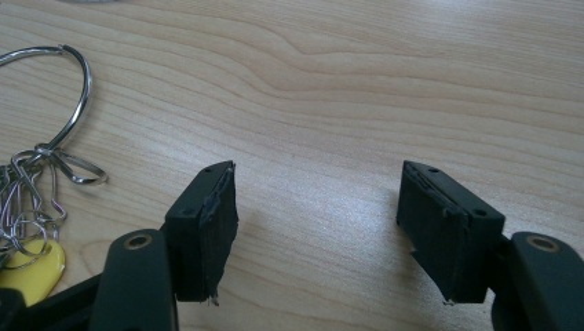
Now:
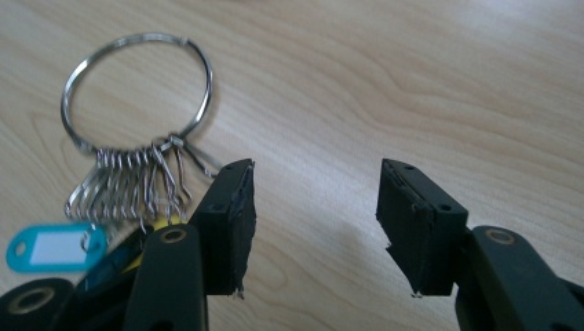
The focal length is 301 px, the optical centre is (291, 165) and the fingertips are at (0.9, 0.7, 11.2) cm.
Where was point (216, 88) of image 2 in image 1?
[97, 89]
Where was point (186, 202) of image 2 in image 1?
[57, 217]
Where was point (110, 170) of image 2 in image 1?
out of view
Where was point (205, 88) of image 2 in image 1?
[82, 90]
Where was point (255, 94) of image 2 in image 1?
[141, 87]
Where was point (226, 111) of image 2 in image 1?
[109, 110]
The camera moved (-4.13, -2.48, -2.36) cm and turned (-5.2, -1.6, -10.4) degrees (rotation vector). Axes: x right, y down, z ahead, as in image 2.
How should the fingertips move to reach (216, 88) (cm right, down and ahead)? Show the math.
Same point in image 1: (97, 89)
Lens distortion: small
Corrected for the turn = (97, 89) rotated by (5.2, 1.6, 10.4) degrees = (122, 27)
Disparity in x = 122 - 216 = -94 px
Pixels from centre = 122 - 291 = -169 px
Depth = (focal length * move right - pixels from centre * move ahead) / disparity = (301 * (-4.13) - (-169) * (-2.36)) / (-94) = (-1243.13 - 398.84) / (-94) = -1641.97 / (-94) = 17.5 cm
Right of the camera = (x - centre x) * depth / focal length = (216 - 291) * 17.5 / 301 = -4.4 cm
Down from the camera = (y - centre y) * depth / focal length = (88 - 165) * 17.5 / 301 = -4.5 cm
From the fingertips = (right, down, depth) - fingertips = (-4.4, -4.5, 17.5) - (0.9, 0.7, 11.2) = (-5.3, -5.2, 6.3) cm
Between the fingers? no
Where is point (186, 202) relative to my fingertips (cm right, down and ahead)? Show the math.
Same point in image 1: (57, 217)
Lens distortion: small
Corrected for the turn = (57, 217) rotated by (5.2, 1.6, 10.4) degrees = (68, 148)
Disparity in x = 68 - 186 = -118 px
Pixels from centre = 68 - 291 = -223 px
Depth = (focal length * move right - pixels from centre * move ahead) / disparity = (301 * (-4.13) - (-223) * (-2.36)) / (-118) = (-1243.13 - 526.28) / (-118) = -1769.41 / (-118) = 15.0 cm
Right of the camera = (x - centre x) * depth / focal length = (186 - 291) * 15.0 / 301 = -5.2 cm
Down from the camera = (y - centre y) * depth / focal length = (202 - 165) * 15.0 / 301 = 1.8 cm
From the fingertips = (right, down, depth) - fingertips = (-5.2, 1.8, 15.0) - (0.9, 0.7, 11.2) = (-6.1, 1.1, 3.8) cm
Between the fingers? no
